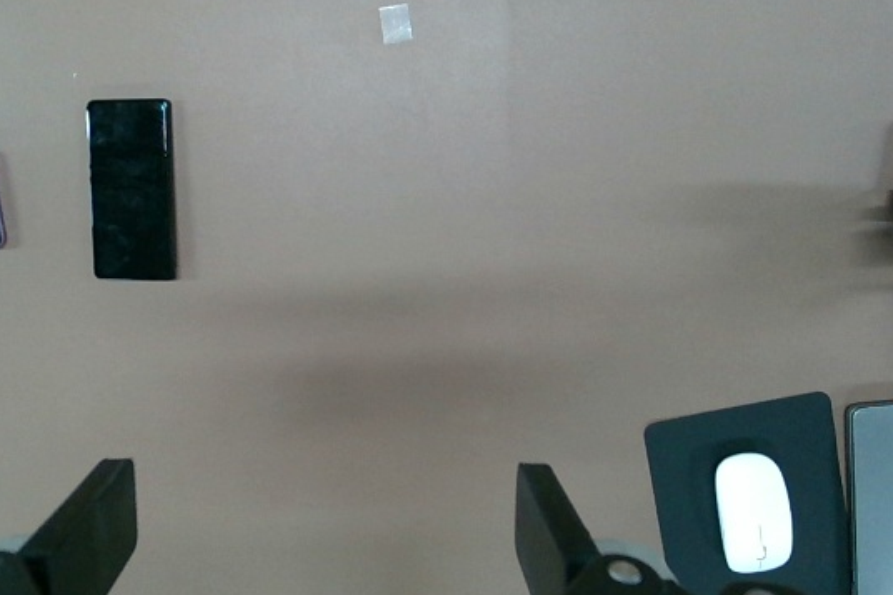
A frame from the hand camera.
In this photo, the way the slim black phone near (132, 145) must go, left or right, to reach the white mouse is right.
The vertical direction in the picture that takes the slim black phone to the white mouse is down.
